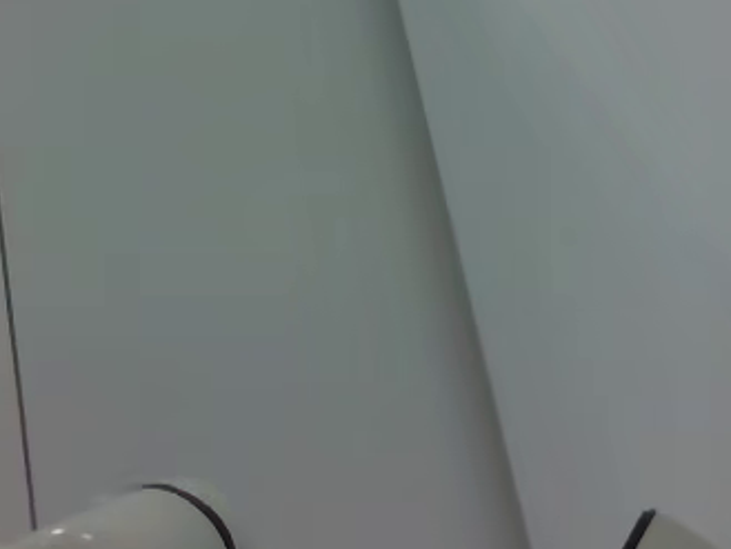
From the lens, the tiled wall seen at (196,94) is about 110.4 cm away.
With the spot at pixel (685,363) set to zero depth, the spot at pixel (303,107) sits at 26.7 cm.
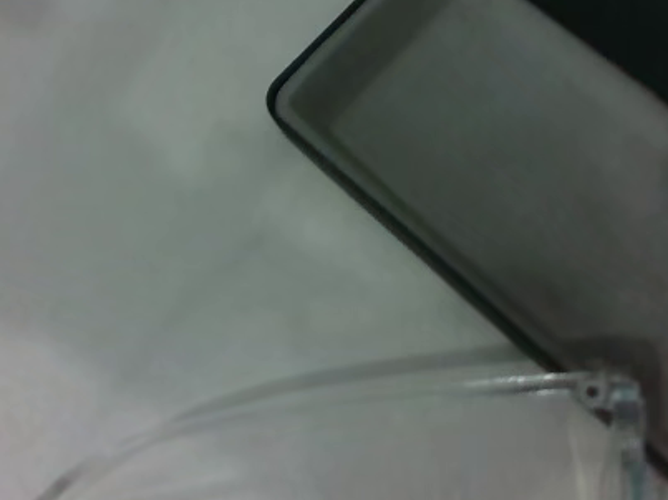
From the lens, the spot at pixel (191,457) is about 23.0 cm away.
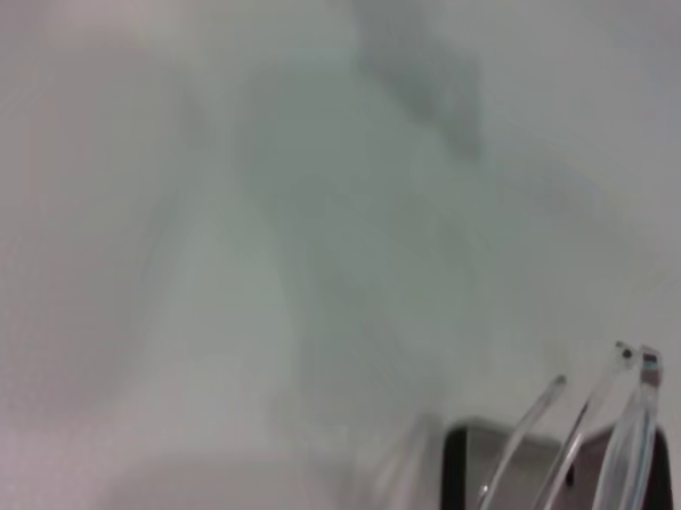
From the lens, the spot at pixel (59,22) is about 27.5 cm away.
